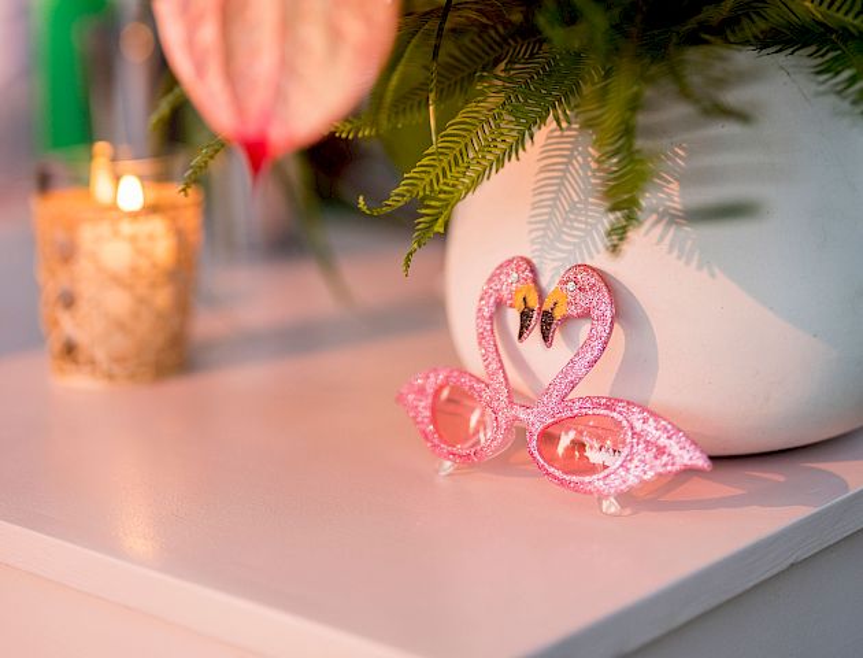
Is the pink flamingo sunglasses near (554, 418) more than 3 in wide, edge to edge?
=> yes
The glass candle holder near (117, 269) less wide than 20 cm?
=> yes
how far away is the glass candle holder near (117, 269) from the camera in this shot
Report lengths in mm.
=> Its depth is about 1110 mm.
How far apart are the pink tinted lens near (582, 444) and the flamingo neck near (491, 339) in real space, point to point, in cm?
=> Straight line: 6.6 cm.
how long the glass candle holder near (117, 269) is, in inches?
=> Maybe 5.2 in.
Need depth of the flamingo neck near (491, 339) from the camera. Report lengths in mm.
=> It's about 920 mm away.
